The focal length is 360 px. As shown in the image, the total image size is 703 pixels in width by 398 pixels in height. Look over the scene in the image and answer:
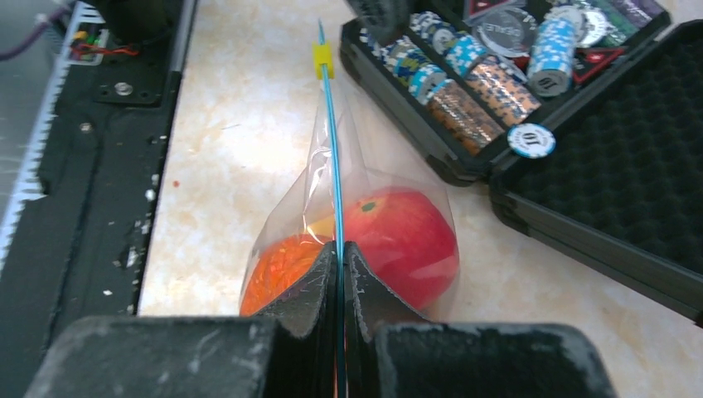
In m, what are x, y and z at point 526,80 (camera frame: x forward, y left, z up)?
(0.352, -0.173, 0.119)

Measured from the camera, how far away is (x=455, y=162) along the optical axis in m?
0.33

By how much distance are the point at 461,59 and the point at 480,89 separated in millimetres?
35

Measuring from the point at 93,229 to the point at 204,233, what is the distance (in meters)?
0.10

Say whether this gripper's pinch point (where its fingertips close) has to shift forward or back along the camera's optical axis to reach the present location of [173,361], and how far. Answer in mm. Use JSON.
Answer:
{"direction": "back", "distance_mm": 118}

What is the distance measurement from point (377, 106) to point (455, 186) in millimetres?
126

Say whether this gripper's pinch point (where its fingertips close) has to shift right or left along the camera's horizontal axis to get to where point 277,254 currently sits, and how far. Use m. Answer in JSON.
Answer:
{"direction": "left", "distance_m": 0.031}

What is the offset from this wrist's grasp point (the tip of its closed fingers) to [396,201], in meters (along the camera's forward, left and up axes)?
(0.056, -0.030, 0.021)

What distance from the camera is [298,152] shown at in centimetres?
37.7

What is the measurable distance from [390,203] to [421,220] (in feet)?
0.07

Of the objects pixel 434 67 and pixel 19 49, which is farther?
pixel 19 49

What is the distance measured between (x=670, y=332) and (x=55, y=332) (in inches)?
22.16

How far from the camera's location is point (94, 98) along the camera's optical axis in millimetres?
371

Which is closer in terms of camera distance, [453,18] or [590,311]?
[590,311]

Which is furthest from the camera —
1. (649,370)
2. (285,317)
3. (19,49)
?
(19,49)

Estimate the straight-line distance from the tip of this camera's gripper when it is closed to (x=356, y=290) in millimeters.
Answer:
55

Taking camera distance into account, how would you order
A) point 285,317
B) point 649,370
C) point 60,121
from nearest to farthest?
point 285,317 < point 649,370 < point 60,121

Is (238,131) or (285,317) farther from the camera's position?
(238,131)

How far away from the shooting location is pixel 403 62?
13.64 inches

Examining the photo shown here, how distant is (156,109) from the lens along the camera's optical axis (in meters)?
0.38

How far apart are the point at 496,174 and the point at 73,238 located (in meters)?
0.39

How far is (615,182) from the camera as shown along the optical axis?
296mm

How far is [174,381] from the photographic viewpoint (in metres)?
0.03

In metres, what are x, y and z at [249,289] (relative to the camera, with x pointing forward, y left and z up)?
(0.173, 0.050, -0.043)

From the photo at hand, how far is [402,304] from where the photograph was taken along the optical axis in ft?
0.28

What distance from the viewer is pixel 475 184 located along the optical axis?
0.38 metres

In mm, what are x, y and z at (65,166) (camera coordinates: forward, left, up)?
(347, 280, 35)
